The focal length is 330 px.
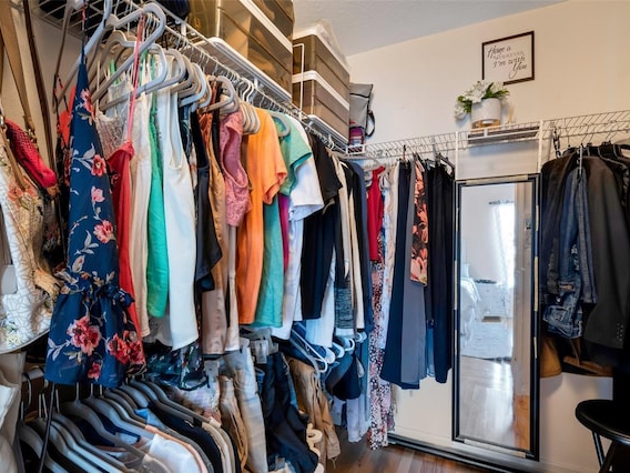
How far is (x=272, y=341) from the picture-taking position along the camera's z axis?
1313mm

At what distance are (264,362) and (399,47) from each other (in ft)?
6.70

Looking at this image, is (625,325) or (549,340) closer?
(625,325)

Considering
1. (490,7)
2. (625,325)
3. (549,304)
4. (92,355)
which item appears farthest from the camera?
(490,7)

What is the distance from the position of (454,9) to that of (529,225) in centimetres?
125

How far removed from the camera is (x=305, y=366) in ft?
4.54

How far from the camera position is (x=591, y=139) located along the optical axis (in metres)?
1.67

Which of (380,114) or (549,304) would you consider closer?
(549,304)

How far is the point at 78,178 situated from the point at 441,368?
5.50ft

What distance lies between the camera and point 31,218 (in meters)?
0.56

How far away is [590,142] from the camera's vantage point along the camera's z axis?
5.46ft

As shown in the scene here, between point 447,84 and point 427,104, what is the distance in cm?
15

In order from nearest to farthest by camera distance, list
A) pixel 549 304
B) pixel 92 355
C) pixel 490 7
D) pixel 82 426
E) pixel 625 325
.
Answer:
pixel 92 355
pixel 82 426
pixel 625 325
pixel 549 304
pixel 490 7

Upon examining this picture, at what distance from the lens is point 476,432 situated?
1772mm

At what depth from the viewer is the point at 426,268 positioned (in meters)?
1.50

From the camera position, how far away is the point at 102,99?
2.88 ft

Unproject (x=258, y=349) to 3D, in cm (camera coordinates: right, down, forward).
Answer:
(-21, 42, 124)

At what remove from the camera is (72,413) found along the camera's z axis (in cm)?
83

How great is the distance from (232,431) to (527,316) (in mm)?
1466

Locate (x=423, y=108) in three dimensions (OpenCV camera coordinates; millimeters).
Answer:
(678, -801, 2029)

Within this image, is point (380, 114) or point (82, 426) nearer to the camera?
point (82, 426)

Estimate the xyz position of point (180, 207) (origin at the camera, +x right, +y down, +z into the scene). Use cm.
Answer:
(-30, -7, 73)

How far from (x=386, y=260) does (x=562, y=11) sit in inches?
64.7
